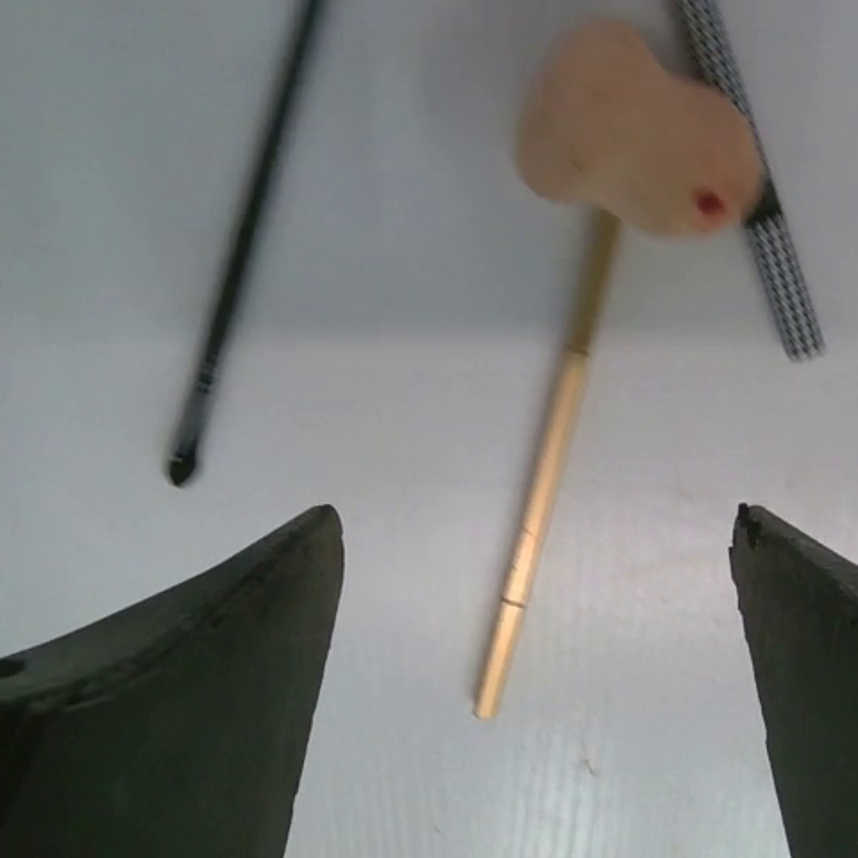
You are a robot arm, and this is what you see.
Reading the image from its top edge downward, does the gold stick at (547, 465) come before the checked stick at (748, 195)?
No.

If the image were cropped to keep only x < width / 2, would the peach sponge at (639, 131) be cut out?
Yes.

When the gold stick at (547, 465) and the checked stick at (748, 195) are slid together sideways, which edge of the gold stick at (547, 465) makes contact, left or right?
Right.

Which side of the gold stick at (547, 465) is the midpoint between the gold stick at (547, 465) and the checked stick at (748, 195), left or right?
Right.

